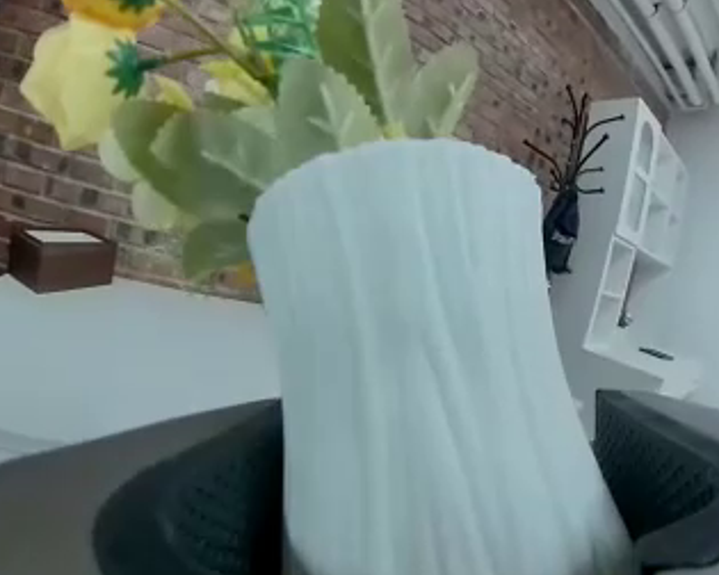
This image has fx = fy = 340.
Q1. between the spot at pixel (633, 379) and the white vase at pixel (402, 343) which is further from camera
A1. The spot at pixel (633, 379).

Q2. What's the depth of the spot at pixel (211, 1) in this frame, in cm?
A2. 71.8 cm.

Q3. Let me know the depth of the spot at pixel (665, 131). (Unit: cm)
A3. 173.6 cm.

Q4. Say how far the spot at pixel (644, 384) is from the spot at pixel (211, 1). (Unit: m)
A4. 1.905 m.

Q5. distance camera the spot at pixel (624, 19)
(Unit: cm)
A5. 115.7 cm.

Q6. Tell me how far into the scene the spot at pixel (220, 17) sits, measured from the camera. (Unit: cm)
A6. 74.1 cm.

